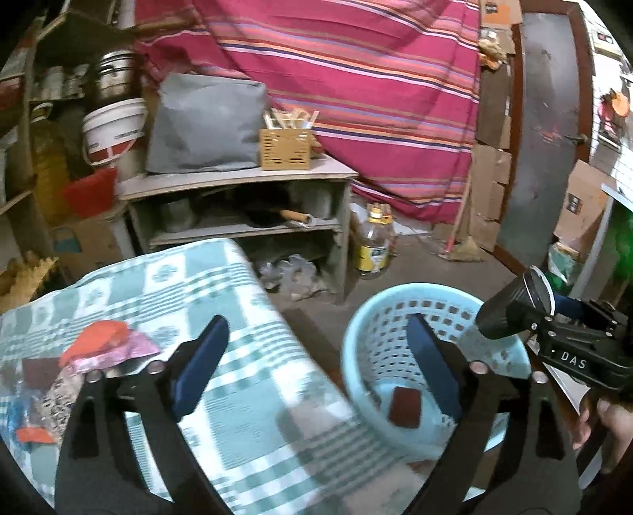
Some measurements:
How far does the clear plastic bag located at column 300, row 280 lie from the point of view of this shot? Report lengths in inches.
About 39.4 in.
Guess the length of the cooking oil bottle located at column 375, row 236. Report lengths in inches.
Looks like 14.0 in.
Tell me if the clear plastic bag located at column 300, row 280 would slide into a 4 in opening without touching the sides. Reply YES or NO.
NO
